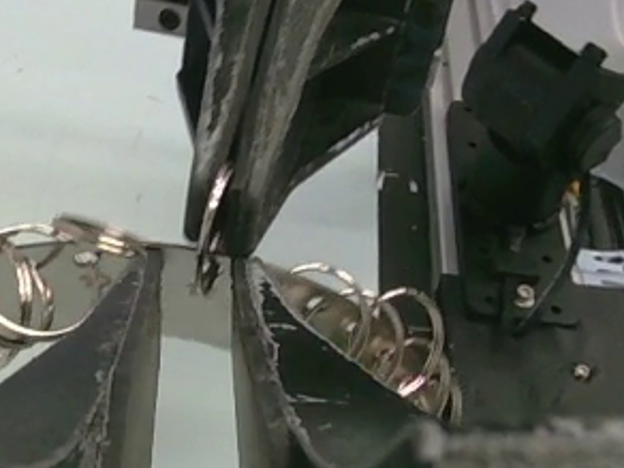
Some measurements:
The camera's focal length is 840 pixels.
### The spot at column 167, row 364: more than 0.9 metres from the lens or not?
No

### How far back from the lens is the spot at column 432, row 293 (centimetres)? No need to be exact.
55 centimetres

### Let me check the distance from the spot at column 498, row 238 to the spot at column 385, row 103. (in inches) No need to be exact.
15 inches

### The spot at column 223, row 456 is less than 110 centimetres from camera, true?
Yes

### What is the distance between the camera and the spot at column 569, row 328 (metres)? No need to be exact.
0.54 metres

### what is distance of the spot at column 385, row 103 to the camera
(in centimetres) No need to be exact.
21 centimetres

